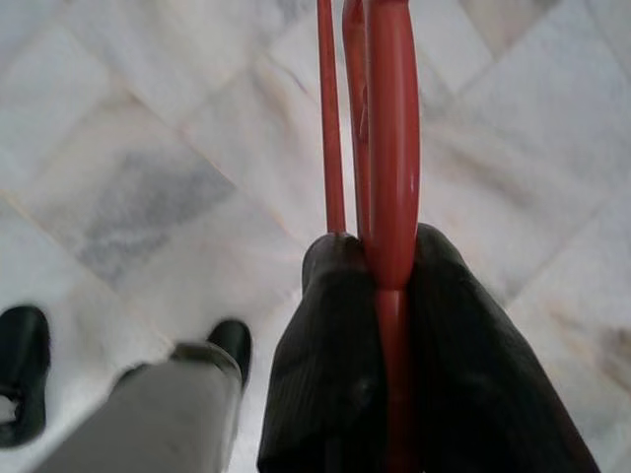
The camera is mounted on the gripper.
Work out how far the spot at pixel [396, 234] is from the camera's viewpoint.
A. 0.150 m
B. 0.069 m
B. 0.069 m
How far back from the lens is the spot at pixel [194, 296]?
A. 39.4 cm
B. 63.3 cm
B. 63.3 cm
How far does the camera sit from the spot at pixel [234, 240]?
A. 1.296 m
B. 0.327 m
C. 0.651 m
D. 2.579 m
C. 0.651 m
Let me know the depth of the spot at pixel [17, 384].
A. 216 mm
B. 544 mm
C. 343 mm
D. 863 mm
B. 544 mm
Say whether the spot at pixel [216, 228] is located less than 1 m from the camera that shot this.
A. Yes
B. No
A. Yes
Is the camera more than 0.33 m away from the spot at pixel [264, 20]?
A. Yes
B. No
A. Yes
